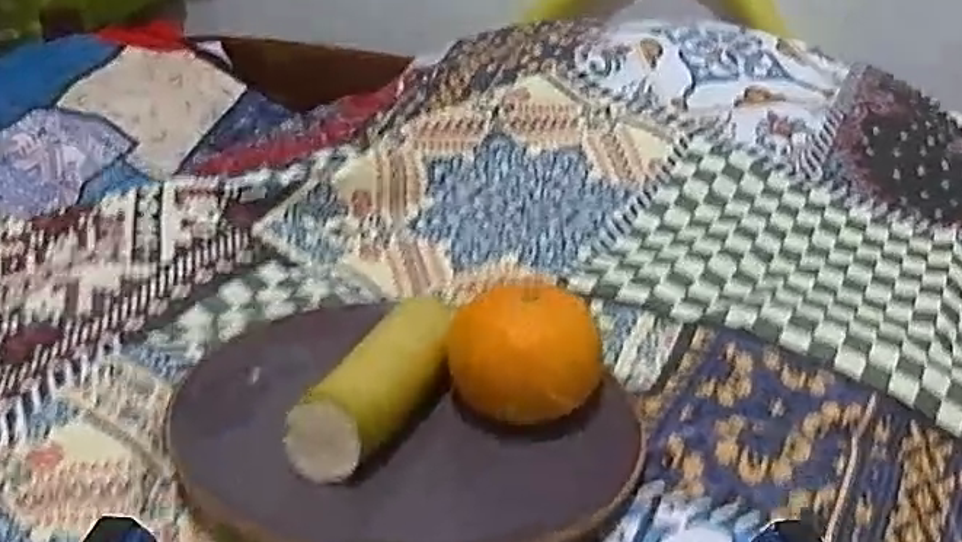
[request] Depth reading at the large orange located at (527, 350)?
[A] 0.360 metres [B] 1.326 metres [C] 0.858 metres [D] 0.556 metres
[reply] A
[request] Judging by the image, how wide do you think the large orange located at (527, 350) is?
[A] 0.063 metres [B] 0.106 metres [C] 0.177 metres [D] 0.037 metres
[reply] A
